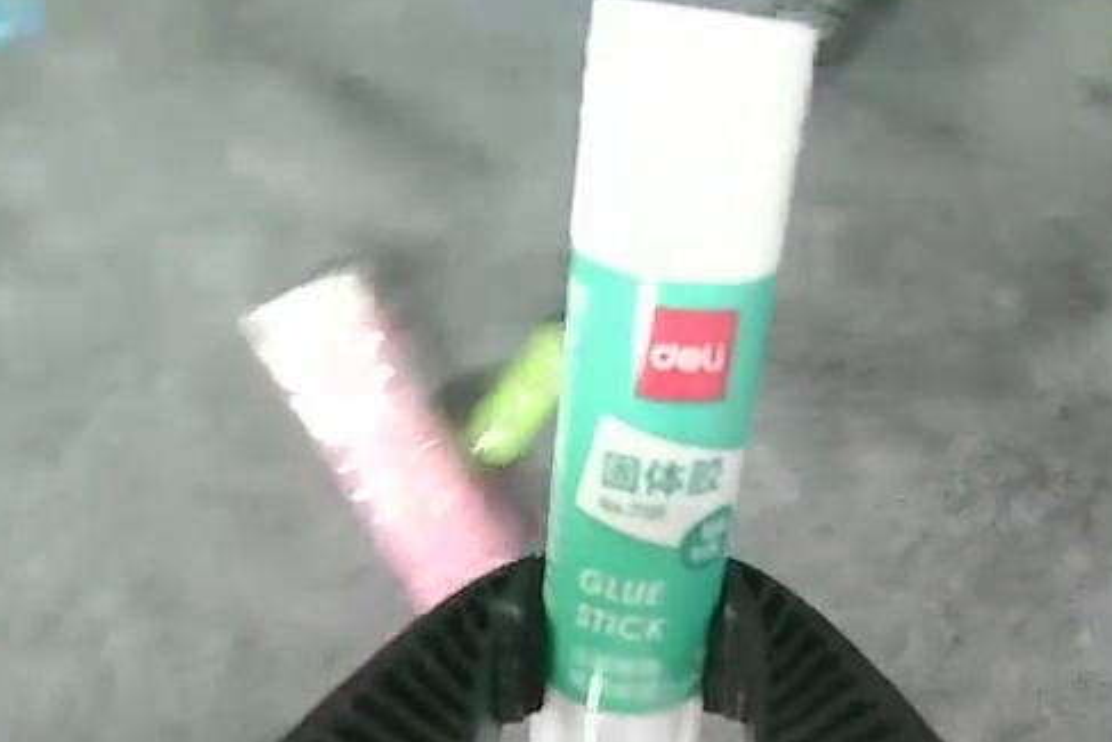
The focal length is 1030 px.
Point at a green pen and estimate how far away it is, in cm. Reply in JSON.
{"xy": [519, 391], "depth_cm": 17.1}
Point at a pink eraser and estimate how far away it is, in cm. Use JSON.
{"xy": [382, 432], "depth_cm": 16.4}
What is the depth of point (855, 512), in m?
0.184
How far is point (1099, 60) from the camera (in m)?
0.160
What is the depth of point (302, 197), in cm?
16.6
